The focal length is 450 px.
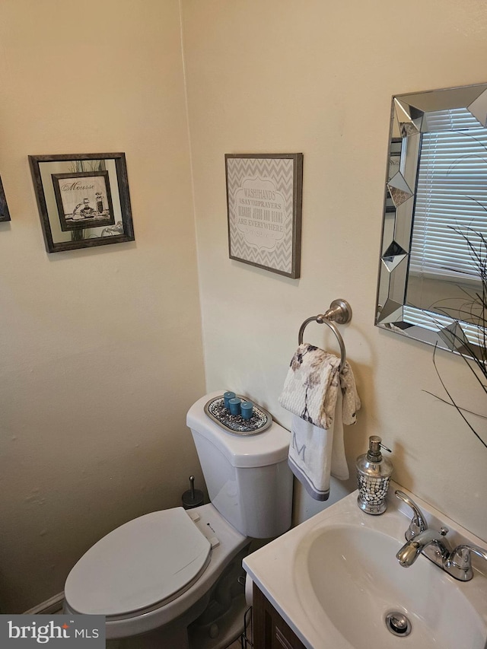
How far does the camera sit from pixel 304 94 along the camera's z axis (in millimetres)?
1100

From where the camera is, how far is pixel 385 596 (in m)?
1.06

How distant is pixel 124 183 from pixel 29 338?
578mm

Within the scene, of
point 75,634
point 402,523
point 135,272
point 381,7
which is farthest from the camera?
point 135,272

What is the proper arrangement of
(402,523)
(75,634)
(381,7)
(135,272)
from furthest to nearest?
(135,272) → (75,634) → (402,523) → (381,7)

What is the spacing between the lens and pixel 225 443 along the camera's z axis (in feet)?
4.68

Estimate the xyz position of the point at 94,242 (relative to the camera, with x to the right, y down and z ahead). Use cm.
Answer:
(-48, -26, 146)

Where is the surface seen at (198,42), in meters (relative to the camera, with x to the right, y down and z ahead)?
(-0.14, -0.87, 1.40)

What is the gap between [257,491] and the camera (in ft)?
4.73

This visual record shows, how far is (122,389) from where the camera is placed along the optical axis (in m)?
1.69

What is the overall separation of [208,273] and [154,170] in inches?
15.9

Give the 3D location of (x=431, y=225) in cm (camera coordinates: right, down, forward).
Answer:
(37, -20, 89)

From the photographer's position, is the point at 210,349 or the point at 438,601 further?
the point at 210,349

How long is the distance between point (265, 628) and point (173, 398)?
0.96 meters

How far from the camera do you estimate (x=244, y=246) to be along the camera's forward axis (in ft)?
4.66

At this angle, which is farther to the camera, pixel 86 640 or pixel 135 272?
pixel 135 272

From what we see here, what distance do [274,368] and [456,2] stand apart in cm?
102

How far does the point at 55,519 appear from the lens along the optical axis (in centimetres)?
166

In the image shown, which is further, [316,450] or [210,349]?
[210,349]

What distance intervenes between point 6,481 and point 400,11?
169cm

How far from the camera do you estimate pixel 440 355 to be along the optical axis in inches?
37.1

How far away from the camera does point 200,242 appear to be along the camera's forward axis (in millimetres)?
1682

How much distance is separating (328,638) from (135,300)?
116 cm
